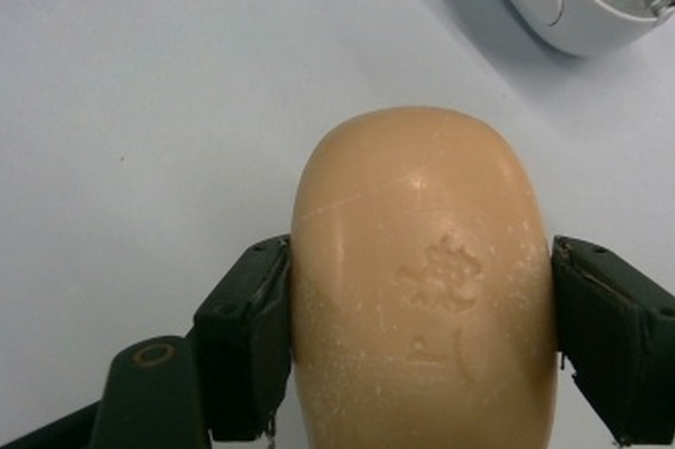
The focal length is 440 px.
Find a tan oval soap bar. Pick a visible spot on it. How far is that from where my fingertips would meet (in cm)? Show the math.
Where the fingertips would meet: pixel (422, 268), depth: about 11.2 cm
Tan oval soap bar: pixel (425, 306), depth: about 7.8 cm
Ahead = object depth - fingertip depth = 7.8 - 11.2 = -3.4 cm
Right of the fingertips: about -0.2 cm
Down from the fingertips: about 0.5 cm
Distance = sqrt(ahead^2 + right^2 + down^2) = sqrt((-3.4)^2 + (-0.2)^2 + 0.5^2) = 3.4 cm
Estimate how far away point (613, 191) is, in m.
0.23
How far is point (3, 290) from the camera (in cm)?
16.7
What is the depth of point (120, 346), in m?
0.17
